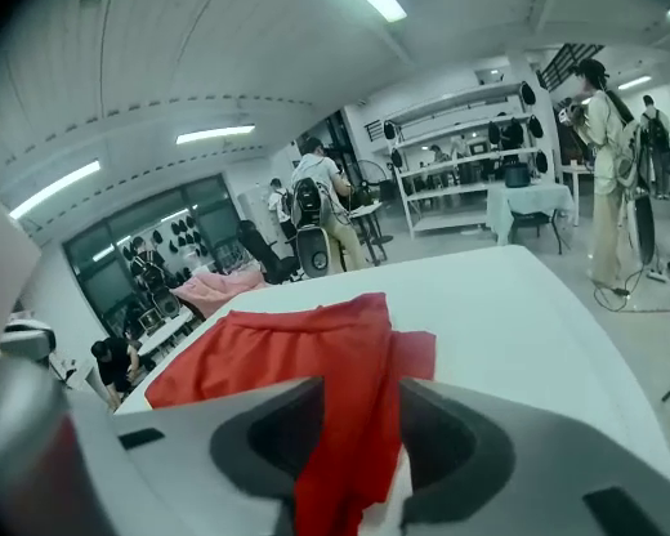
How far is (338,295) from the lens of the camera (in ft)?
1.211

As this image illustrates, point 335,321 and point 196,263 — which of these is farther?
point 196,263

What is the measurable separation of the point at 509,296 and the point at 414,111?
3057mm

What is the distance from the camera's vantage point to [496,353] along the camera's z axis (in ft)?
0.438

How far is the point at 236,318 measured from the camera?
13.49 inches

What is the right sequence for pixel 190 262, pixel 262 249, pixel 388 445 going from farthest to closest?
pixel 190 262 > pixel 262 249 > pixel 388 445

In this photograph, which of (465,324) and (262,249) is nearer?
(465,324)

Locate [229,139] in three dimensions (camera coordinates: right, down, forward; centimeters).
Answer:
(-208.1, -250.0, 328.0)

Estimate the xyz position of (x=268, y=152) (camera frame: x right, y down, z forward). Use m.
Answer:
(-1.738, -2.954, 4.595)

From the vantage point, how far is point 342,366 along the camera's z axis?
179 mm

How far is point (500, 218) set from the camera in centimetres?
137.9

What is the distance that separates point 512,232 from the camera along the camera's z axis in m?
1.333

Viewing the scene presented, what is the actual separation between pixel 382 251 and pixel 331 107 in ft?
10.265

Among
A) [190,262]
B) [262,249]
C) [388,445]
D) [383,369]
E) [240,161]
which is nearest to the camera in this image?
[388,445]

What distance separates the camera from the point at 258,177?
4542 millimetres

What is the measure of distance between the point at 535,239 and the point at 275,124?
458.6cm

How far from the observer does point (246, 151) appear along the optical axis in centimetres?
409.5

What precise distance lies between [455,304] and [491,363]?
10.1cm

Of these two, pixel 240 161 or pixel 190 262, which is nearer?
pixel 190 262

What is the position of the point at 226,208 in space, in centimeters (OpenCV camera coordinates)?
(-254.5, -141.0, 425.3)

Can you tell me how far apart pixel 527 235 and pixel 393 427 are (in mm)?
2751

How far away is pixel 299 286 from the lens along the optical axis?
0.494 metres

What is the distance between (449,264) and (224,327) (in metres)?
0.427
